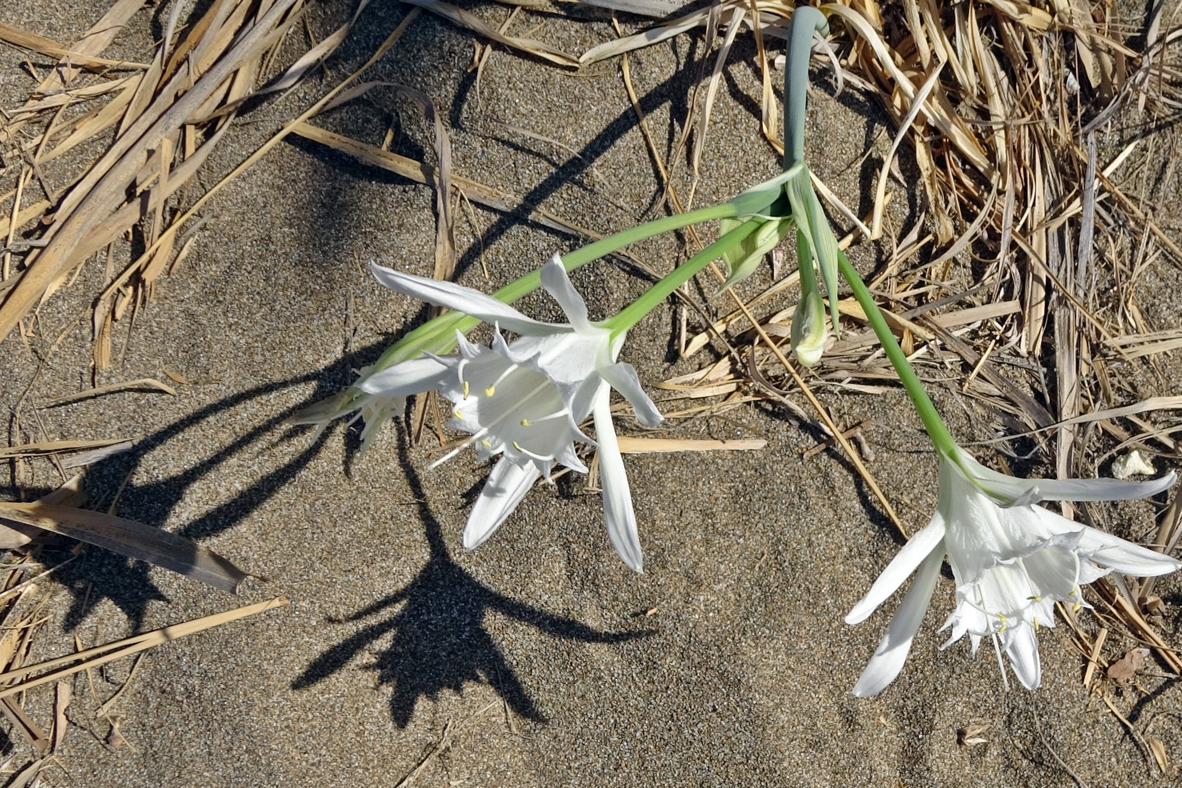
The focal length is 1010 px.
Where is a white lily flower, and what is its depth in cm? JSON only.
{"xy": [1002, 563], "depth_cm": 25.2}
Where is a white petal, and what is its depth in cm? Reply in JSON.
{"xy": [1062, 487], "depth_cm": 24.2}
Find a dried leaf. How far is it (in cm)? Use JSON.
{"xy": [111, 389], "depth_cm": 31.1}
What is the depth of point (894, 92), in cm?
33.3
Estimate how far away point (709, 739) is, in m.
0.33
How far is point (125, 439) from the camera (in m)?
0.31
